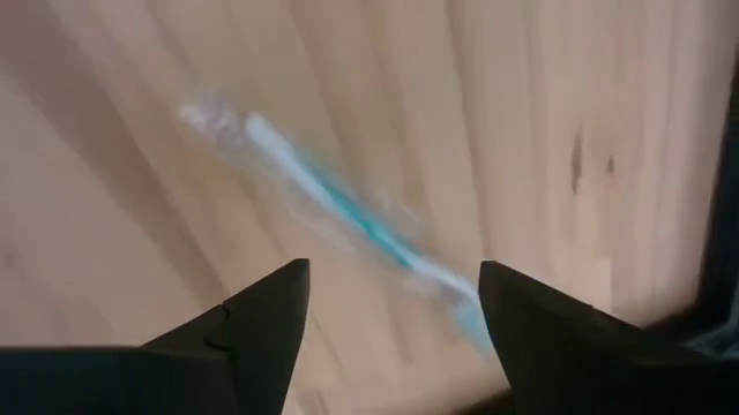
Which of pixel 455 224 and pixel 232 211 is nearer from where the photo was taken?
pixel 232 211

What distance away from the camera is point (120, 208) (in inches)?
5.25

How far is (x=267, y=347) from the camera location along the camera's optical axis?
7.4 cm

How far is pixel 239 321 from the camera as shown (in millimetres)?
69

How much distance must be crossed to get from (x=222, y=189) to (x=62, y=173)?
0.050 meters

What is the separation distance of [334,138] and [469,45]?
0.062 metres

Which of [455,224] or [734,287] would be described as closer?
[455,224]

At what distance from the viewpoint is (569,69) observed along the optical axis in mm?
155

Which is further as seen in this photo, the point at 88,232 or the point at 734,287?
the point at 734,287

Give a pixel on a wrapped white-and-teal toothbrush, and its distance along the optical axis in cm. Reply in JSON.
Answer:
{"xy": [335, 208], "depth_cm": 15.4}

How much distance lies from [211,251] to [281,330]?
0.079 meters

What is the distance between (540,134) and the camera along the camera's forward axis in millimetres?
165

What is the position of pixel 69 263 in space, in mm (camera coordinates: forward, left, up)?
(137, 109, -20)

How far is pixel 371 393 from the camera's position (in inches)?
8.09

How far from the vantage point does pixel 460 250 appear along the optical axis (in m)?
0.180

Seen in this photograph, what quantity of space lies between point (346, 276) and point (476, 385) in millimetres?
121

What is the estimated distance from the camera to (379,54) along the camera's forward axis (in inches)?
5.29

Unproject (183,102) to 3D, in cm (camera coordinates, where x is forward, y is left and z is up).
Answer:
(12.5, 6.1, 3.6)
